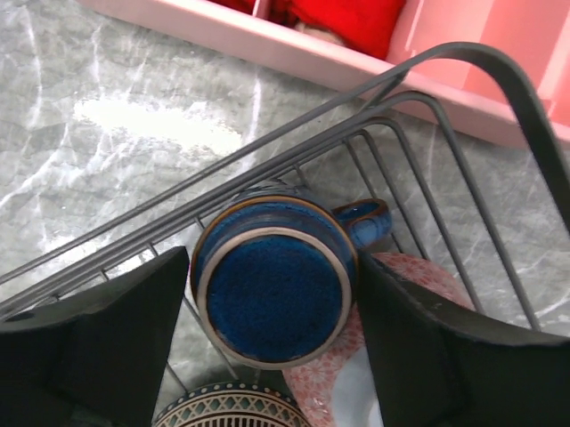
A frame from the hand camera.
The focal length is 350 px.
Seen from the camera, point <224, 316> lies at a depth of 114 millimetres.
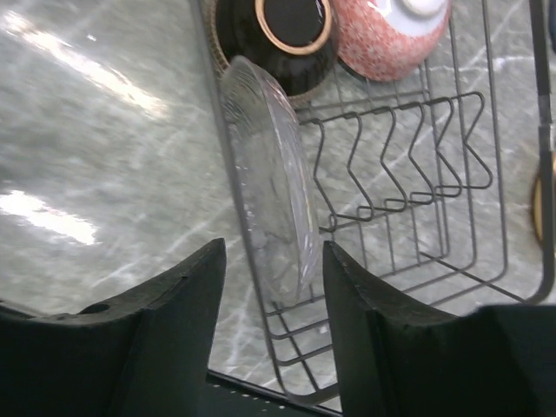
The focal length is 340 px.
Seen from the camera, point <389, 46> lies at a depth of 274 millimetres.
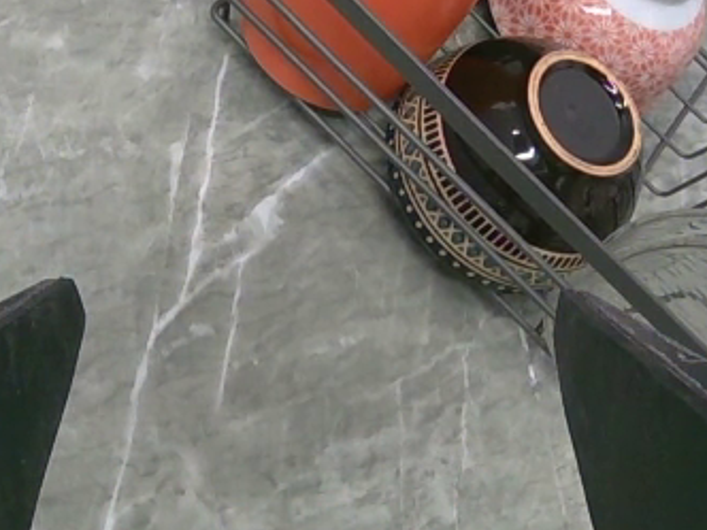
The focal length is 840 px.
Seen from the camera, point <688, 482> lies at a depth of 94 millimetres.
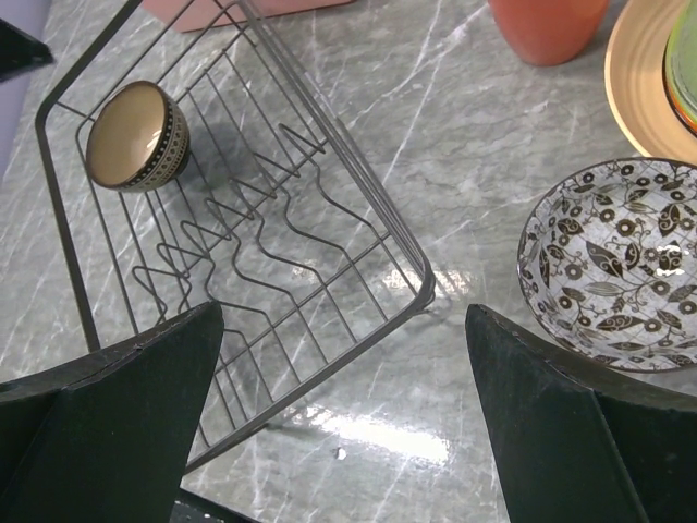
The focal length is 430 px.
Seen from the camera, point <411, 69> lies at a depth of 382 millimetres.
